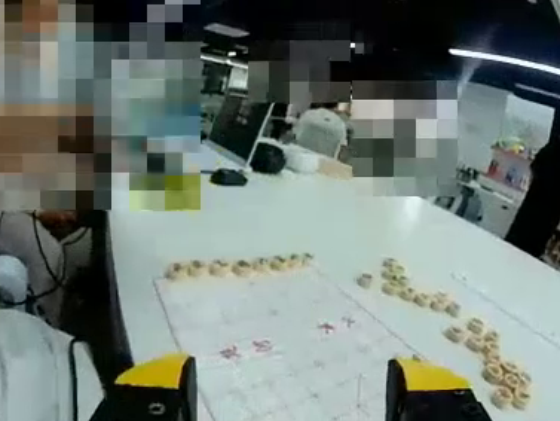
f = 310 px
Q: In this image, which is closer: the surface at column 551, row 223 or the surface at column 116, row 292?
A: The surface at column 116, row 292 is nearer.
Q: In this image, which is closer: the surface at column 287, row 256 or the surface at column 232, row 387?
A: The surface at column 232, row 387 is nearer.
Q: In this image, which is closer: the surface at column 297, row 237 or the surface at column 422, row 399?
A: The surface at column 422, row 399 is nearer.
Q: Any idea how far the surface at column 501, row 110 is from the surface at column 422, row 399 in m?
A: Approximately 5.029 m.
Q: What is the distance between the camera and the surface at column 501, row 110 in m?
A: Its depth is about 3.615 m.
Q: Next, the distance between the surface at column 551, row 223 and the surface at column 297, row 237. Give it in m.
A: Around 2.616 m, point to point.
